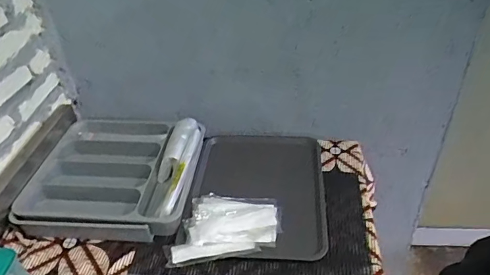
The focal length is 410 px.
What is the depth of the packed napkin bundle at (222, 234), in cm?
79.5
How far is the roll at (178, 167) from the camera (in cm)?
89.2
